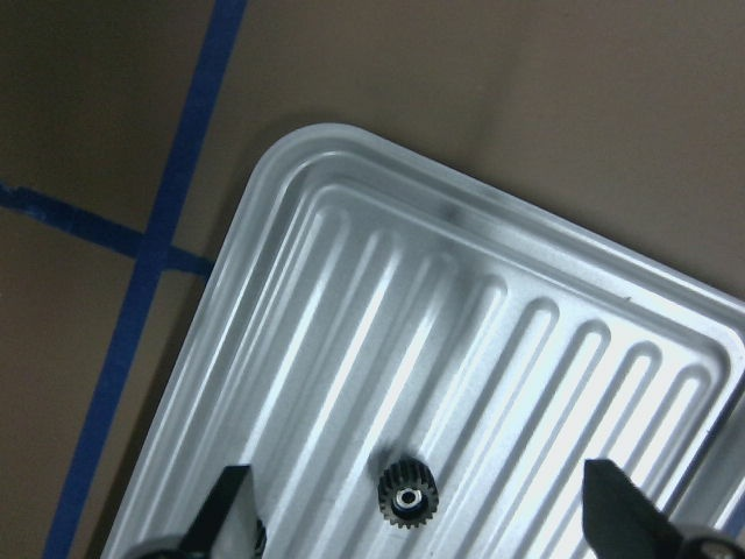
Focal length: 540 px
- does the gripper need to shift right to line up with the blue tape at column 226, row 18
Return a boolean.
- false
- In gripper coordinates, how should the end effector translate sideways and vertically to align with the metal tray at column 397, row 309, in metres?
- To center the metal tray at column 397, row 309 on the tool axis, the gripper moves 0.004 metres left and 0.044 metres up.
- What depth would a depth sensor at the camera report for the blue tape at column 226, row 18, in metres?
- Its depth is about 0.180 metres.
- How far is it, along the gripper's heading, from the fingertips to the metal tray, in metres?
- Approx. 0.038 metres.
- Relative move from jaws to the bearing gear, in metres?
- That's 0.000 metres left, 0.022 metres down and 0.034 metres forward.
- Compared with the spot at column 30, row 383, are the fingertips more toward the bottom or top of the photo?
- The fingertips are nearer the bottom of the photo than the spot at column 30, row 383.
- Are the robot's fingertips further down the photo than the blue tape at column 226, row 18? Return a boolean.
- True.
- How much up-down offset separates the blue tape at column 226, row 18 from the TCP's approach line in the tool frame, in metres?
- A correction of 0.143 metres up.
